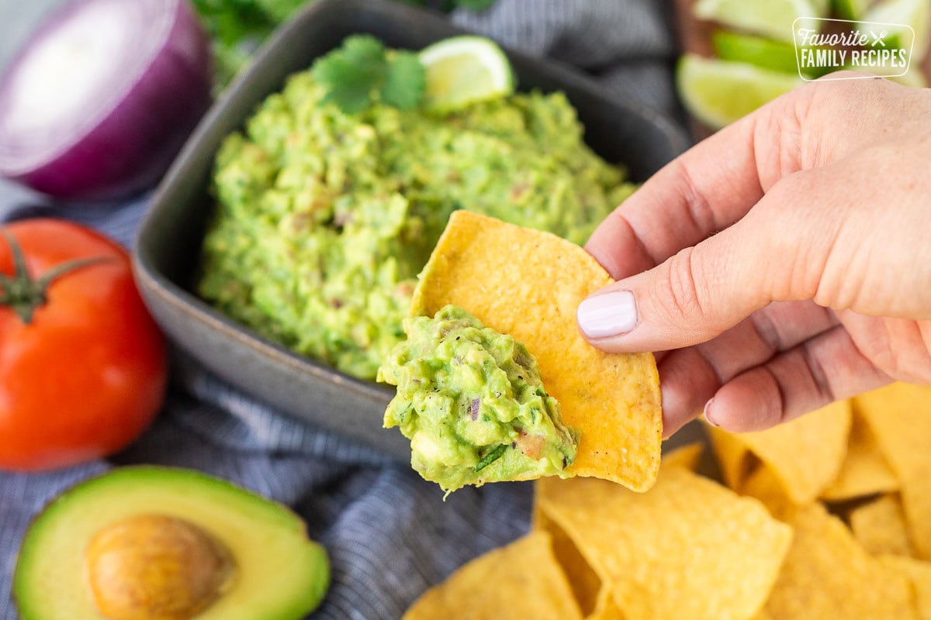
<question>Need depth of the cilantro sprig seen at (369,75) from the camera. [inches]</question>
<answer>13.7in</answer>
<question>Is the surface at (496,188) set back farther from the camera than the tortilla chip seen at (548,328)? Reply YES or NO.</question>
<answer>YES</answer>
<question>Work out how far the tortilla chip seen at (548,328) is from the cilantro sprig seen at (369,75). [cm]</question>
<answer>11.1cm</answer>
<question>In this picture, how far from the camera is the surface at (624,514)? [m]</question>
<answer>0.355m</answer>
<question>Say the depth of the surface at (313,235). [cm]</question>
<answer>32.6cm</answer>
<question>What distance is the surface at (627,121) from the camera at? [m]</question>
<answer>0.394m</answer>
